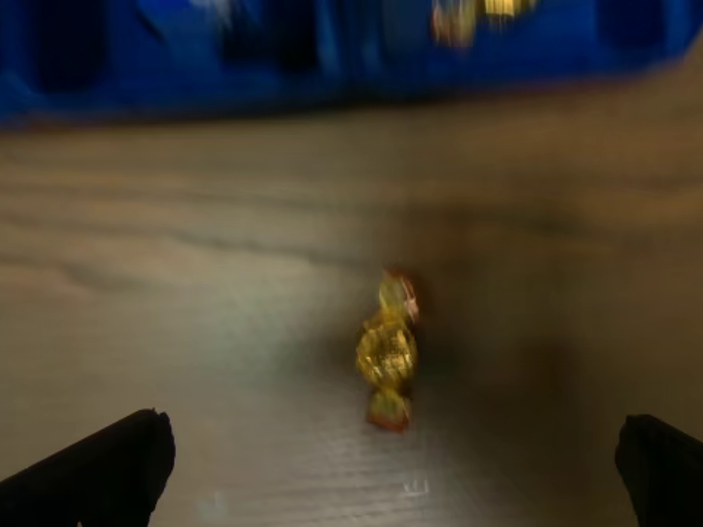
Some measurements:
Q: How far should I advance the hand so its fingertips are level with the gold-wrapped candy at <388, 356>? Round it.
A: About 2 inches.
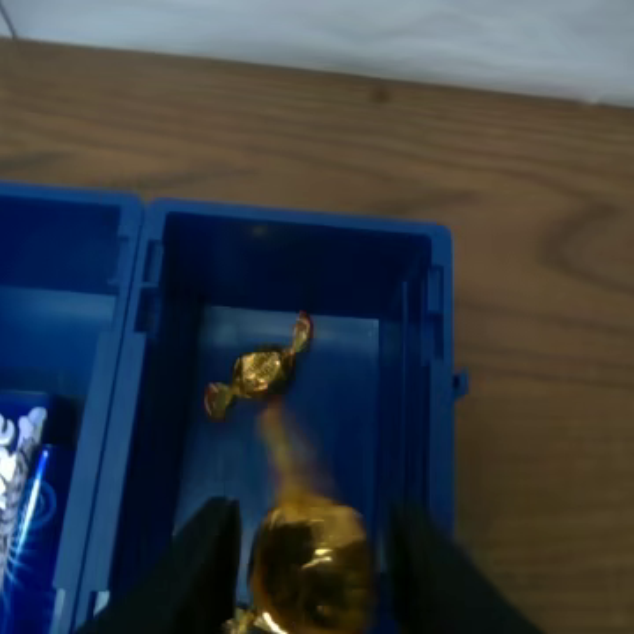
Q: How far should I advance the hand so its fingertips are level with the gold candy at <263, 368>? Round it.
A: About 5 inches.
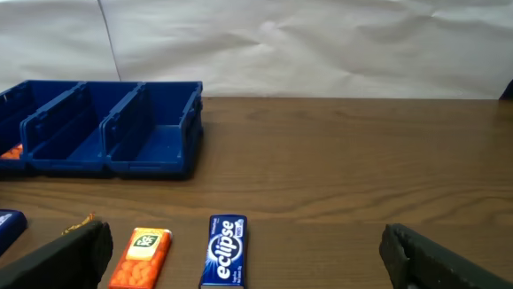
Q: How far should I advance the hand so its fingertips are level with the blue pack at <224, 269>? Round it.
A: About 3 inches.
